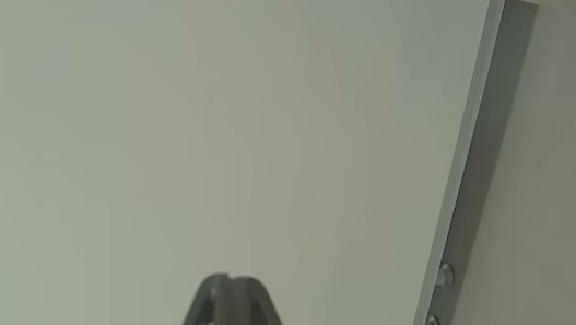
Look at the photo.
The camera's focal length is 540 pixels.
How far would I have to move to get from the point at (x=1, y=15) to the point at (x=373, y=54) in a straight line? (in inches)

16.9 inches.

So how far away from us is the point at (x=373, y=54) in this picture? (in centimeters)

68.9 centimeters.

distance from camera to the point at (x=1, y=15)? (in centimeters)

57.7 centimeters.

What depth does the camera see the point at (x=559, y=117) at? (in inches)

27.4 inches.

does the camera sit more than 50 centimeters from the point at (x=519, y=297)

Yes.

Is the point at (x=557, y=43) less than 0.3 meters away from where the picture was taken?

No.

